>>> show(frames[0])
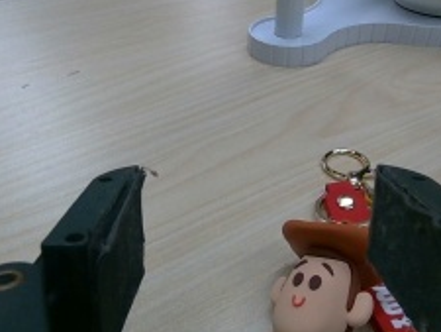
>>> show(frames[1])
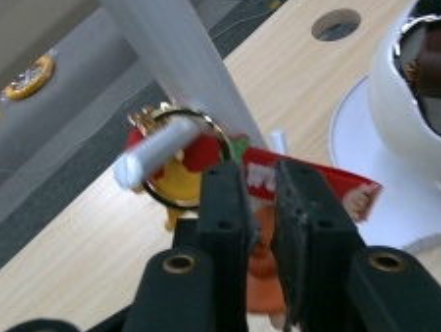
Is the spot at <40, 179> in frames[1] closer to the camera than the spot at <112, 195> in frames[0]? no
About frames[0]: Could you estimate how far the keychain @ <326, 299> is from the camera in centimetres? 13 cm
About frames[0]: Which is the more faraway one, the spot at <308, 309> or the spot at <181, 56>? the spot at <181, 56>
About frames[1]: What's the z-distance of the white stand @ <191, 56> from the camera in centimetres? 12 cm
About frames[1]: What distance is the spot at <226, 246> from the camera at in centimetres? 8 cm
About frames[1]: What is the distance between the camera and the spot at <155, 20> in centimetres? 11 cm
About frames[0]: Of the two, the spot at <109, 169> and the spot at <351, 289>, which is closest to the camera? the spot at <351, 289>
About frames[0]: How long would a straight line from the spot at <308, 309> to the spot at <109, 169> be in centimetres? 12 cm
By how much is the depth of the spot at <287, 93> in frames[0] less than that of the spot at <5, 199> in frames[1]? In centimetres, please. 144 cm
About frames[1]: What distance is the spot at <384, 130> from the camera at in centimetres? 23 cm
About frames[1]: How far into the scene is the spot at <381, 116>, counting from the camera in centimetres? 23 cm
